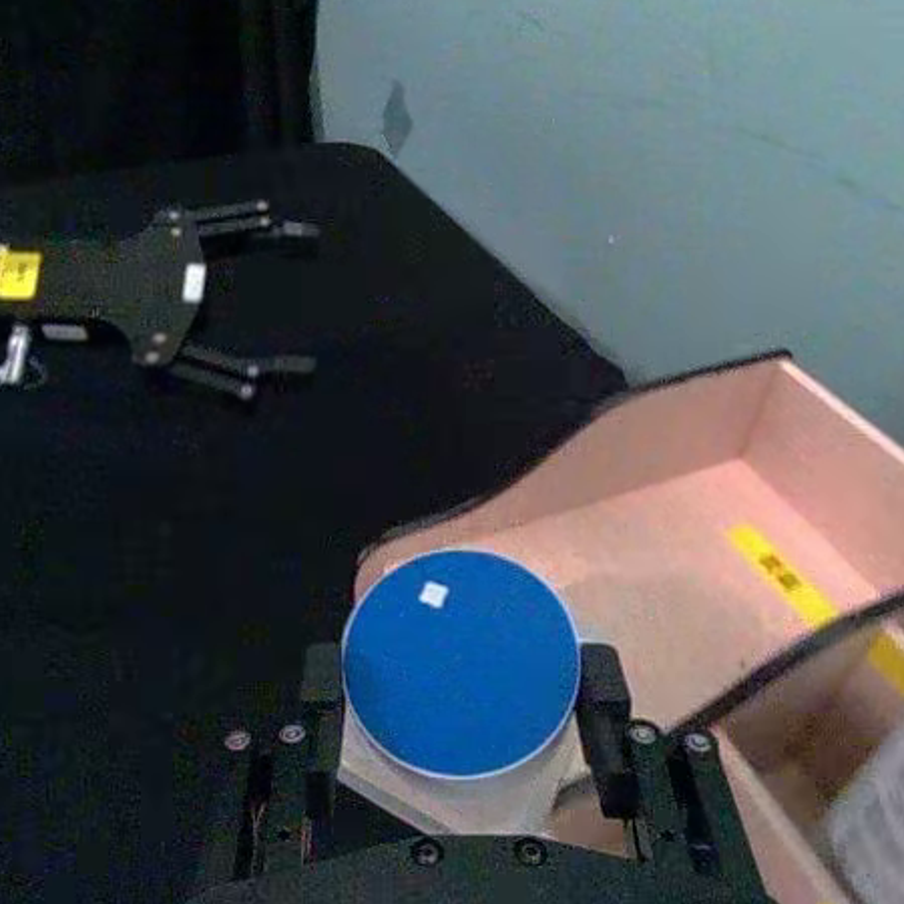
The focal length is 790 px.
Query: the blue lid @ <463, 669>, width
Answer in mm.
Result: 46 mm.
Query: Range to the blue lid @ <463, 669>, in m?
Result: 0.154 m.
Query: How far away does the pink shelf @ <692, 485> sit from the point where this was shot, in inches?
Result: 13.4 in.
